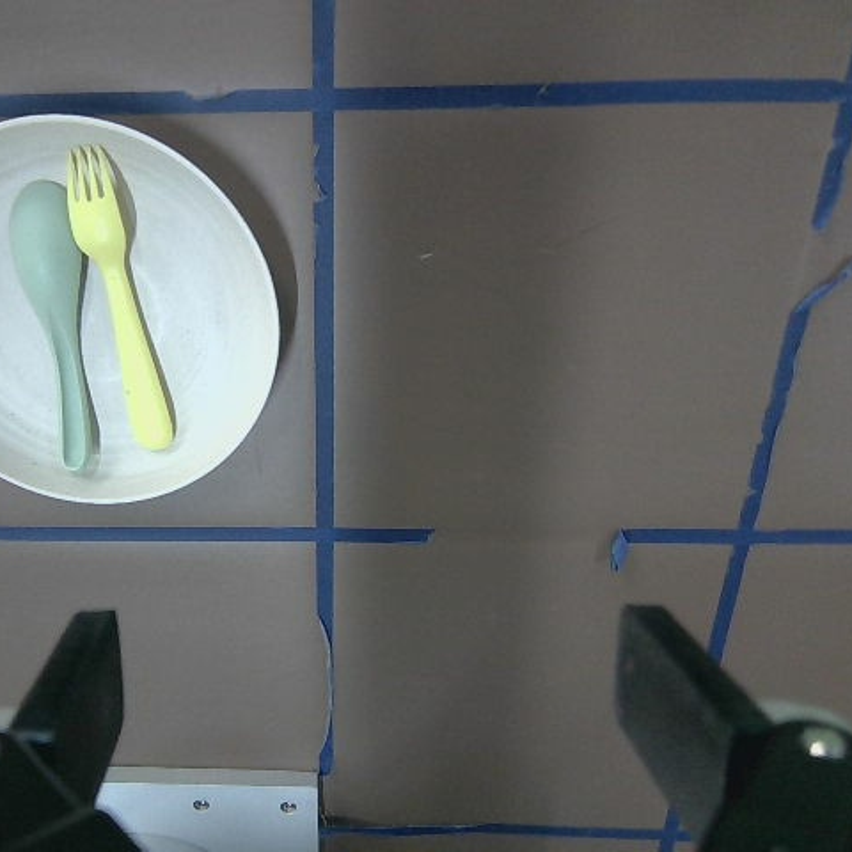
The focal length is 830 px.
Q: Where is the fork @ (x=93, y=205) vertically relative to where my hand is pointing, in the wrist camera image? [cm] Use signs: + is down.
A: -9.1
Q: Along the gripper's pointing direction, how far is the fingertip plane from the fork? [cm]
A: 25.7
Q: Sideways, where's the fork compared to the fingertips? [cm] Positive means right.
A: -11.9
